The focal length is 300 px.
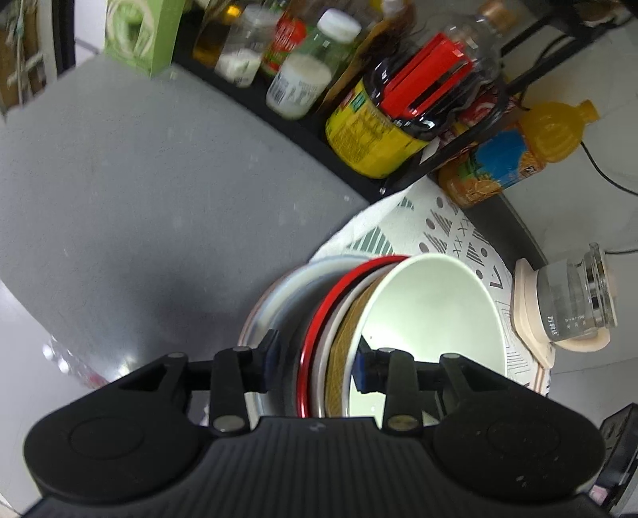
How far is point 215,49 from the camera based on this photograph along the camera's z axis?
255 mm

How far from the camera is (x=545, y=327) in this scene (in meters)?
0.391

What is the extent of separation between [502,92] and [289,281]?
0.249 m

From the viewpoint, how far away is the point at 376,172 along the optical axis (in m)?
0.301

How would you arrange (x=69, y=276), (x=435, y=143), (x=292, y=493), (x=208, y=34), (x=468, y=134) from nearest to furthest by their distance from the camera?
(x=292, y=493) < (x=69, y=276) < (x=468, y=134) < (x=208, y=34) < (x=435, y=143)

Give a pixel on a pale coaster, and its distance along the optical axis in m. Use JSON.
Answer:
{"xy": [526, 307], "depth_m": 0.423}

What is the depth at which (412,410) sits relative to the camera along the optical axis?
0.065 meters

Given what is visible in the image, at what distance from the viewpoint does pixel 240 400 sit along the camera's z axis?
0.070 metres

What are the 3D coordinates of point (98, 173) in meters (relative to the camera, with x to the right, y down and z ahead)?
(-0.194, -0.081, 0.201)

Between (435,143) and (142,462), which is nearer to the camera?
(142,462)

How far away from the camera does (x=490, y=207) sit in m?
0.449

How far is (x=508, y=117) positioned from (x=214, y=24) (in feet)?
1.250

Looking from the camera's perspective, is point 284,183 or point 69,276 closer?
point 69,276

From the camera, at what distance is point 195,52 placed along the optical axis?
260 millimetres

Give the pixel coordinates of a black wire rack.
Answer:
[530, 71]

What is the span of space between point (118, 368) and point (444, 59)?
1.128 feet

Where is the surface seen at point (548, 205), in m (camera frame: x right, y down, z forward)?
(0.426, -0.110, 0.414)

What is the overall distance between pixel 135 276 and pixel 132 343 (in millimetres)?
52

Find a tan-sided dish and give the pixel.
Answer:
(338, 359)

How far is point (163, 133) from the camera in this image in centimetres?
24.0
